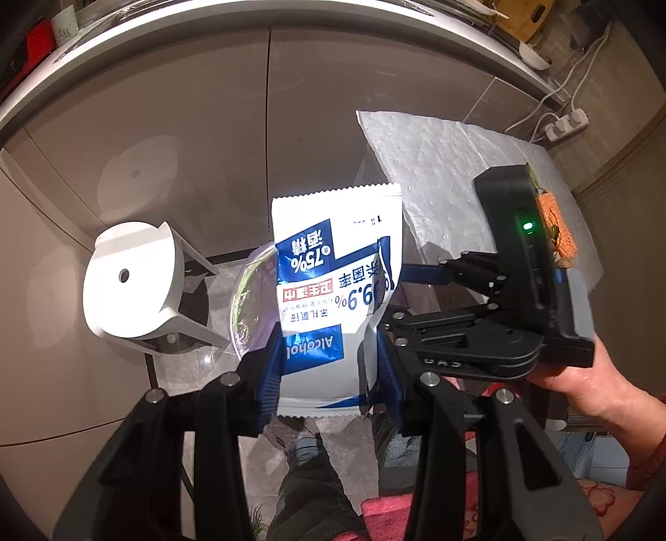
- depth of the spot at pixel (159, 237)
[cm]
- Its depth is about 47.5 centimeters.
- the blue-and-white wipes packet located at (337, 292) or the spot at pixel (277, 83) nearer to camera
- It looks like the blue-and-white wipes packet located at (337, 292) is nearer.
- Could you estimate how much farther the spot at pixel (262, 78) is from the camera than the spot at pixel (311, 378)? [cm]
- 19.3 centimeters, approximately.
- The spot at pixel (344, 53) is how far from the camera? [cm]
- Somewhere near 28.2 centimeters.
